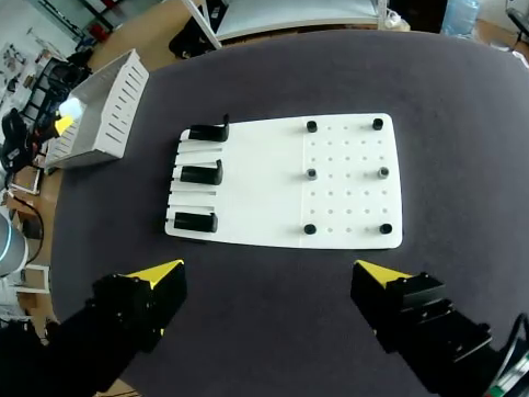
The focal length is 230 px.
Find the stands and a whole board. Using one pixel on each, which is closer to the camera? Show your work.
Stands: at (199, 173), depth ≈ 27.8 cm
Whole board: at (344, 197), depth ≈ 24.3 cm
Depths: 24.3 < 27.8
Closer: whole board
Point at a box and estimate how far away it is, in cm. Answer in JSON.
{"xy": [104, 110], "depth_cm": 31.9}
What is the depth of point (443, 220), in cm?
21.0
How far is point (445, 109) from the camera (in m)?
0.240
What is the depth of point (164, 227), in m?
0.306
